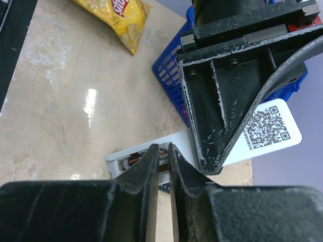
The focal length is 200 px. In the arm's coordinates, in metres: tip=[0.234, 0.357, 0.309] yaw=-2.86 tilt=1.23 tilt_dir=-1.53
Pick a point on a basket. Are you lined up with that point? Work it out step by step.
Basket: at (169, 85)
Going straight down, the gripper lands at: (163, 148)
Gap right in the picture ≈ 0.185 m
Gap up in the picture ≈ 0.213 m
Picture right, in the arm's axes = (cos(yaw), sin(yaw)) = (cos(-2.86), sin(-2.86)) = (-0.961, -0.278)
Picture up, in the arm's axes = (-sin(yaw), cos(yaw)) = (0.278, -0.961)
Move = gap right × picture right + gap up × picture up = 0.185 × (-0.961, -0.278) + 0.213 × (0.278, -0.961) = (-0.119, -0.256) m
New position = tip + move = (0.234, 0.357) + (-0.119, -0.256) = (0.115, 0.101) m
Length of the move = √((-0.119)² + (-0.256)²) = 0.282 m
Lined up (within 0.02 m)? 0.282 ≥ 0.02, so no
